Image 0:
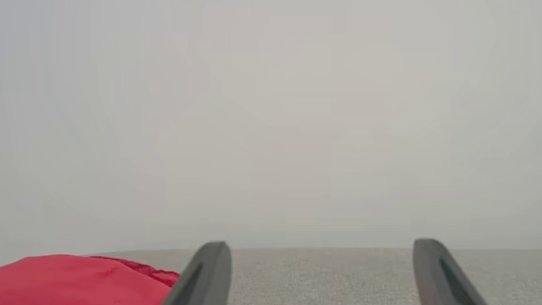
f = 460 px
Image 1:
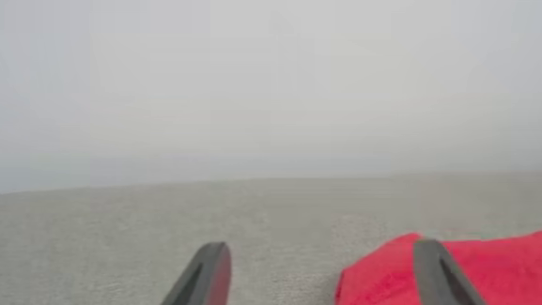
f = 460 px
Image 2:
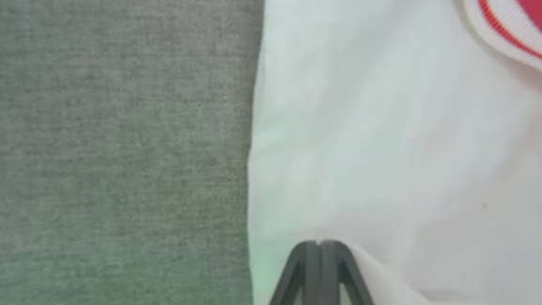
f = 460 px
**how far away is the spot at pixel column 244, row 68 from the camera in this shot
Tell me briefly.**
Roughly 13.4 cm from the viewpoint.

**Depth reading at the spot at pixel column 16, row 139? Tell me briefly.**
12.6 cm or so.

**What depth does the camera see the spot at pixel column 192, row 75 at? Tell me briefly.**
The depth is 13.3 cm.

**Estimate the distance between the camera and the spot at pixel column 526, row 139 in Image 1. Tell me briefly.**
I'd say 71.0 cm.

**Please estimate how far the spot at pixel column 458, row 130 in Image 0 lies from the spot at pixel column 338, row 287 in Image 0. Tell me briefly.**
That's roughly 30.9 cm.

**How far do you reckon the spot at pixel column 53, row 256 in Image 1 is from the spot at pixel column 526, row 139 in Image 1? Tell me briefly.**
That's roughly 68.1 cm.

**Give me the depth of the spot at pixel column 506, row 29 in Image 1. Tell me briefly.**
Maybe 58.9 cm.

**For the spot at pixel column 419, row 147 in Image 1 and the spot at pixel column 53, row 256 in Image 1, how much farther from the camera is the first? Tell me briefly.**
By about 28.6 cm.

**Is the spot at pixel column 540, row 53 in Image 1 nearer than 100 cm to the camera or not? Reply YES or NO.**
YES

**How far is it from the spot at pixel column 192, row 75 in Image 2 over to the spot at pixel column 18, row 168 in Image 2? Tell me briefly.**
5.0 cm or so.

